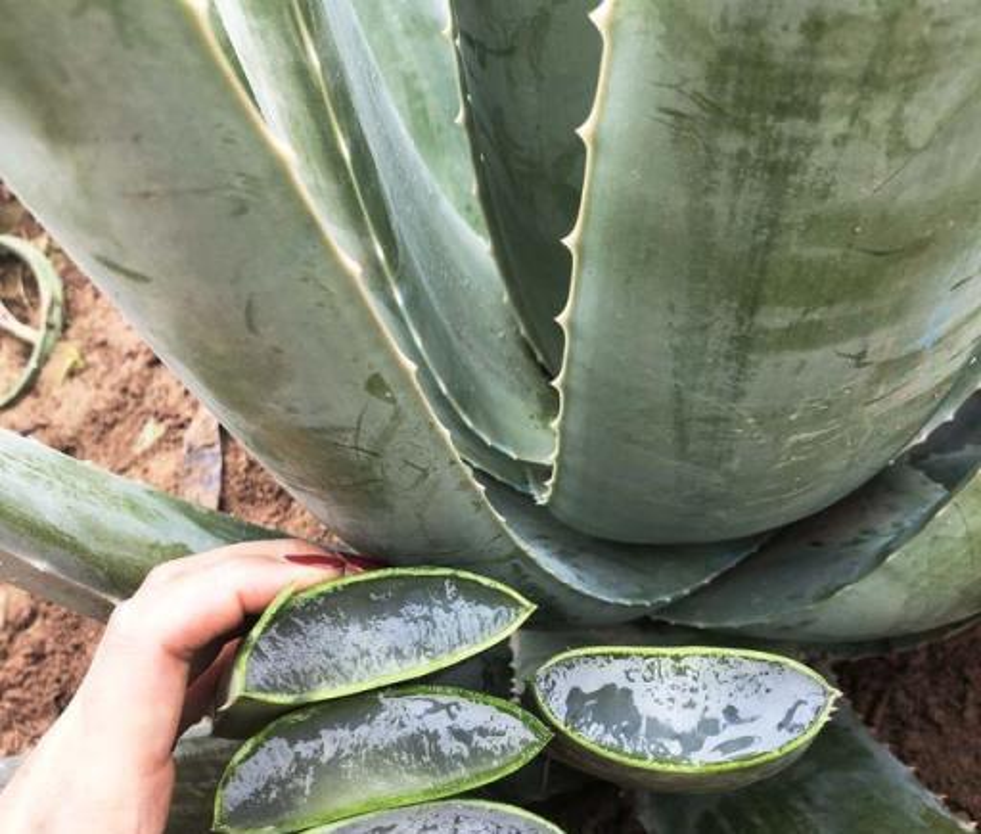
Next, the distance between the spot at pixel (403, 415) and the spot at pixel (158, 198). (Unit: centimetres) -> approx. 11.8 centimetres
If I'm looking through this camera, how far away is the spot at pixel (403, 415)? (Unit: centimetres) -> approx. 57.5 centimetres
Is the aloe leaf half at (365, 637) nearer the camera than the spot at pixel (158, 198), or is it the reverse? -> the spot at pixel (158, 198)
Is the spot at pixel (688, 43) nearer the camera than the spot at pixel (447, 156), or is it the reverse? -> the spot at pixel (688, 43)
